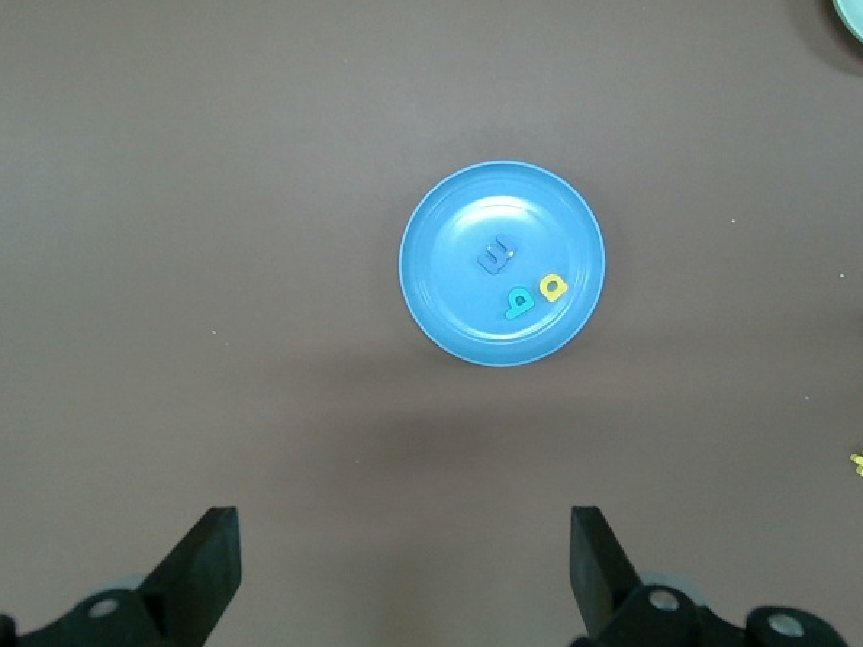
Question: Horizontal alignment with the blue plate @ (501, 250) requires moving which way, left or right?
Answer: right

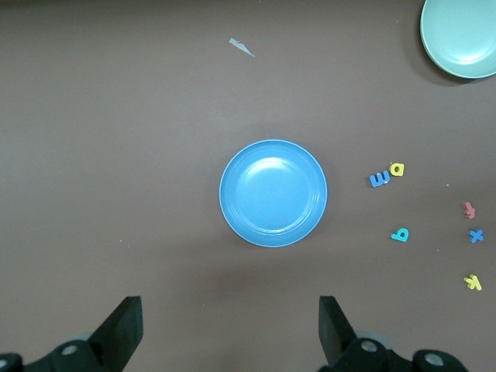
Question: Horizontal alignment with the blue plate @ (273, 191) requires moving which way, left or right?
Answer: right

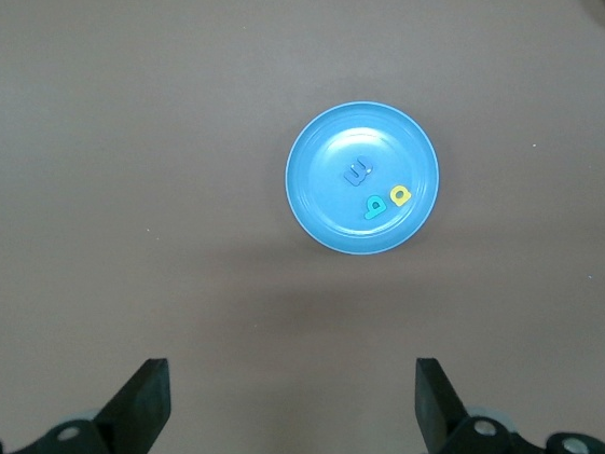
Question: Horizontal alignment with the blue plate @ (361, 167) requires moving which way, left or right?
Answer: right

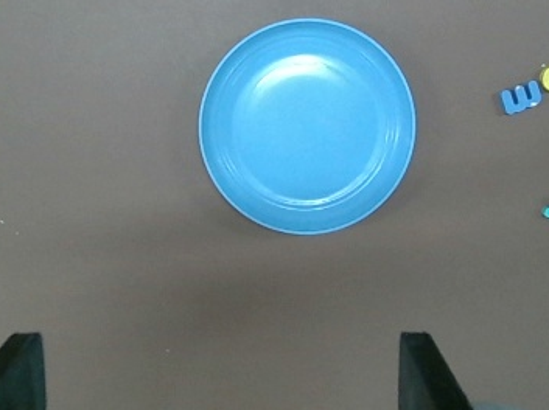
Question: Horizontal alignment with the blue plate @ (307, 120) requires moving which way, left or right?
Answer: right

